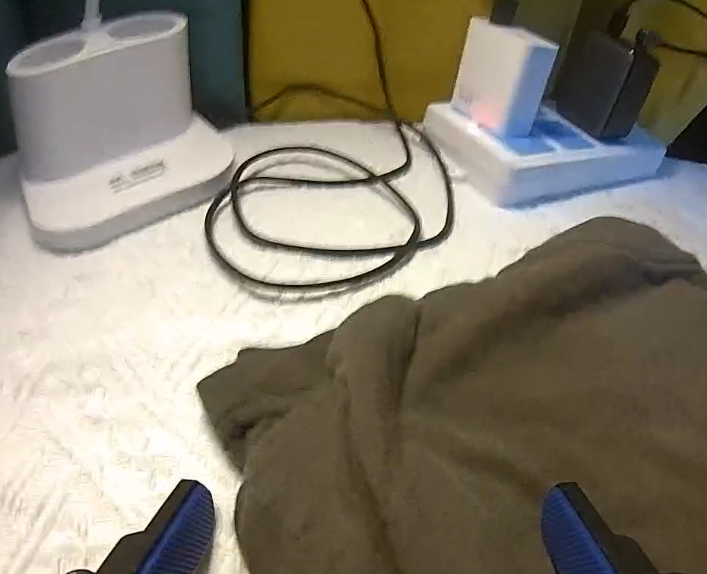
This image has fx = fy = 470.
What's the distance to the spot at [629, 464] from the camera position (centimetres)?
About 11 centimetres

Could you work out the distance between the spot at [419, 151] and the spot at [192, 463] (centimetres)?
About 20 centimetres

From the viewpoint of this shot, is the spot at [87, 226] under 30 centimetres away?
Yes

